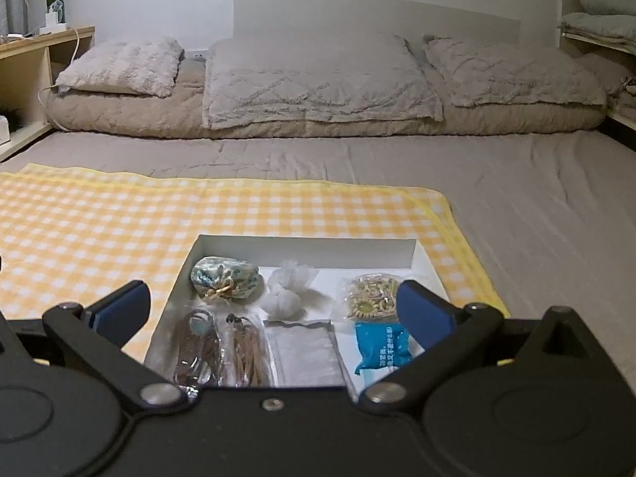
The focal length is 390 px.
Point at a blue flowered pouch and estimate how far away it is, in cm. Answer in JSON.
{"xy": [223, 277], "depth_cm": 44.8}
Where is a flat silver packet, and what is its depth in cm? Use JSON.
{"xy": [303, 348], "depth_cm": 37.4}
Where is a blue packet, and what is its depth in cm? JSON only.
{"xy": [381, 346], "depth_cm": 37.2}
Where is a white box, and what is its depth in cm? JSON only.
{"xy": [303, 246], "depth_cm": 52.8}
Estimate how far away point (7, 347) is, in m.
0.062
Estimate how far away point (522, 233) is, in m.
0.591
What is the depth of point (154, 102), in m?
1.065
